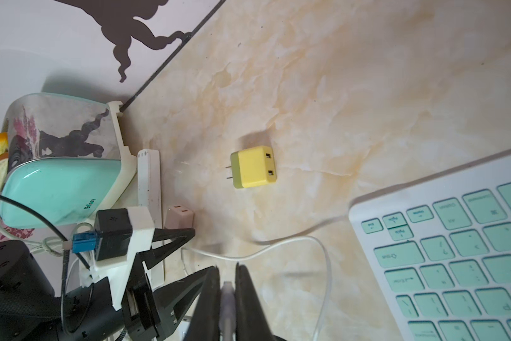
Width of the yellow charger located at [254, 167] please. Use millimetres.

53

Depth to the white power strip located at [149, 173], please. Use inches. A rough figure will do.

15

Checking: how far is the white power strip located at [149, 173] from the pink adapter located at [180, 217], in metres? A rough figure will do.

0.10

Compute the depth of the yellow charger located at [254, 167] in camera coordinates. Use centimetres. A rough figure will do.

24

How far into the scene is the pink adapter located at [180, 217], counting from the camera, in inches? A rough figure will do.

13

